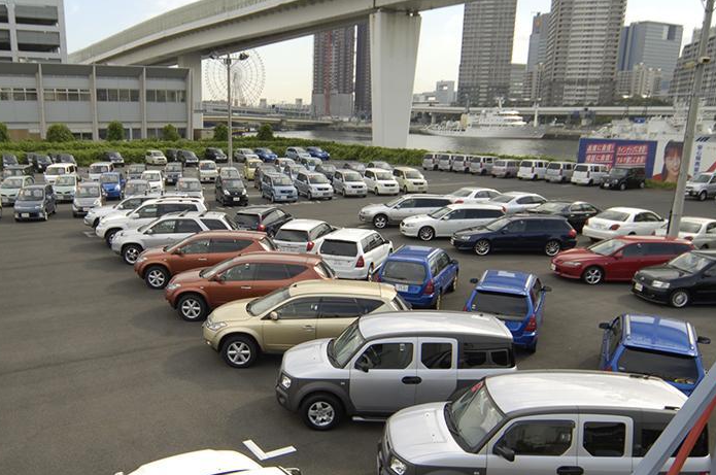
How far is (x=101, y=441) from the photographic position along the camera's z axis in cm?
876

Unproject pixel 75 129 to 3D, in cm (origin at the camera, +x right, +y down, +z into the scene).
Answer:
(-3130, -1202, 6638)

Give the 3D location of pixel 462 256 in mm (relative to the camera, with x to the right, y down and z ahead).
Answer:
(3572, 701, 22685)

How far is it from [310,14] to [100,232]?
139ft

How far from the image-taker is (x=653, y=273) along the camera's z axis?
17.8 metres

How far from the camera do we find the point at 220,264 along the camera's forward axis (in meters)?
14.7

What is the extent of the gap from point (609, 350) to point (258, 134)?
2398 inches

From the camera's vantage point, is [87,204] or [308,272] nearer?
[308,272]

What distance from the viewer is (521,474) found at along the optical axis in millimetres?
7191

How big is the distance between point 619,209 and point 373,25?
3348 cm

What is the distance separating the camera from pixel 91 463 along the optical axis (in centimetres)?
817

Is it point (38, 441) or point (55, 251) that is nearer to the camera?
point (38, 441)

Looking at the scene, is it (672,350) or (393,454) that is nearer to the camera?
(393,454)

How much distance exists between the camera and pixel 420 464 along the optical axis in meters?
7.15

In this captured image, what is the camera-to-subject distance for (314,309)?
38.7 ft

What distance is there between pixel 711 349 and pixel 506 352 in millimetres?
7020

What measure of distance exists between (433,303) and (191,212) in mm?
9117

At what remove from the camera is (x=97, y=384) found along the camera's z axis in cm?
1065

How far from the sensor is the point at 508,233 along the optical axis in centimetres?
2278

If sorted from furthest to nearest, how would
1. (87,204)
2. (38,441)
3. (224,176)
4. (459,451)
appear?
1. (224,176)
2. (87,204)
3. (38,441)
4. (459,451)

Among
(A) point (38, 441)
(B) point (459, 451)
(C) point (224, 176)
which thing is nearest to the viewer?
(B) point (459, 451)

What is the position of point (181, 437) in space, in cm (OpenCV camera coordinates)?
(-266, 303, 900)

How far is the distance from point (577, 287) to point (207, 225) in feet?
36.5
